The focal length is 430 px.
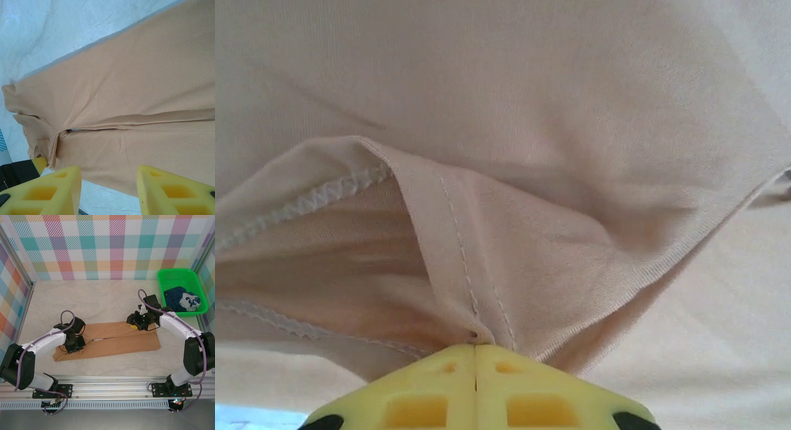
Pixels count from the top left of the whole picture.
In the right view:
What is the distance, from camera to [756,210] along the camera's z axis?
0.403 ft

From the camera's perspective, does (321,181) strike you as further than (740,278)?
No

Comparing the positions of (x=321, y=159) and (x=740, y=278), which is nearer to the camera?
(x=321, y=159)

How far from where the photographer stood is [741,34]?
10.8 cm

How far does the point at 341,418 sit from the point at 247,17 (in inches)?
3.19

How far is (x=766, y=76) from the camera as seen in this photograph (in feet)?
0.371

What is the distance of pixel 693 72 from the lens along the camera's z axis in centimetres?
10.7

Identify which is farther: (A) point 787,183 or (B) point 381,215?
(A) point 787,183

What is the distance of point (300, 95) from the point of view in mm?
93

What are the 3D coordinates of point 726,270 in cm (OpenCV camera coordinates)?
(6.7, 1.7, 13.3)

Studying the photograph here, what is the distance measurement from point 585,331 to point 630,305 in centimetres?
1.5

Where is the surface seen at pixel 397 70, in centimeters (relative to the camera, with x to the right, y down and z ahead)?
(-2.4, -3.3, 9.5)

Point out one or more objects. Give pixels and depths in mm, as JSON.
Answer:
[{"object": "tan t-shirt", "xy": [457, 107], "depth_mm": 101}]

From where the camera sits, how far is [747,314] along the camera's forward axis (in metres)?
0.142

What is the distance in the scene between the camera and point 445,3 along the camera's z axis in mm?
92

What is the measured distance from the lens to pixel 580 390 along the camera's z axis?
71 millimetres

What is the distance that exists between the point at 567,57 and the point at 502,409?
0.078m

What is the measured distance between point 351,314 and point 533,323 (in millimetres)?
46
